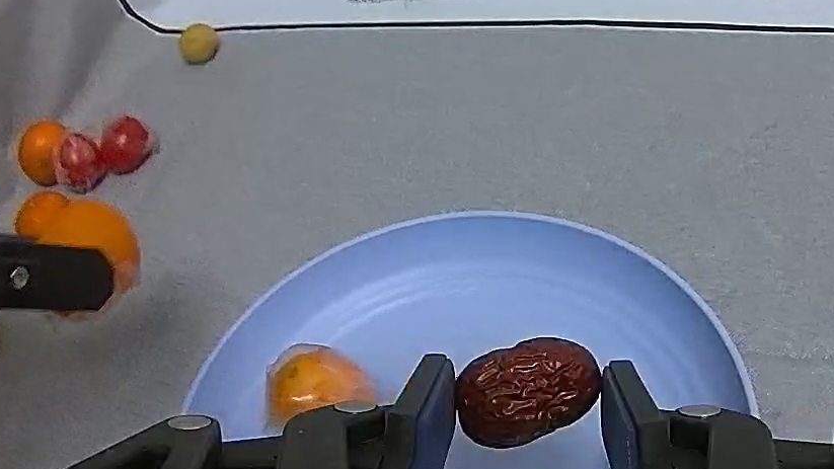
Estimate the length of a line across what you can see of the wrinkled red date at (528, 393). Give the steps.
True size ≈ 1.9 cm
Opposite edges: (512, 345), (543, 437)
Apparent size = sqrt((543 - 512)^2 + (437 - 345)^2) = 97 px
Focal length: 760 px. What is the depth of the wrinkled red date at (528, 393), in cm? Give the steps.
Depth = focal length * true size / apparent size = 760 * 1.9 / 97 = 14.9 cm
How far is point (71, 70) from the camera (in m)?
0.427
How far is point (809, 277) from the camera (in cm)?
28.2
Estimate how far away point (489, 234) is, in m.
0.293
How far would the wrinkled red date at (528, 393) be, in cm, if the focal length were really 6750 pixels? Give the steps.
Depth = focal length * true size / apparent size = 6750 * 1.9 / 97 = 132.2 cm
